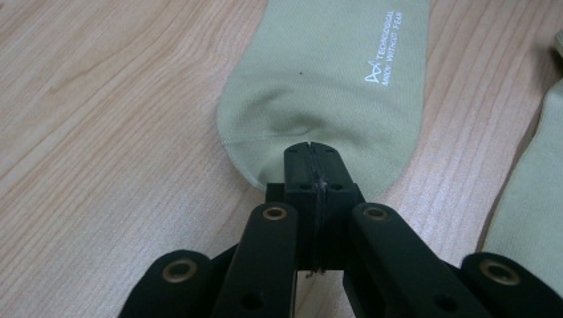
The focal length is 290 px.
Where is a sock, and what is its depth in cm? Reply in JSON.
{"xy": [325, 84], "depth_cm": 10.7}
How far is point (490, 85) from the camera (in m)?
0.126
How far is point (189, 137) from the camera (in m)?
0.120
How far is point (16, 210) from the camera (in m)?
0.111
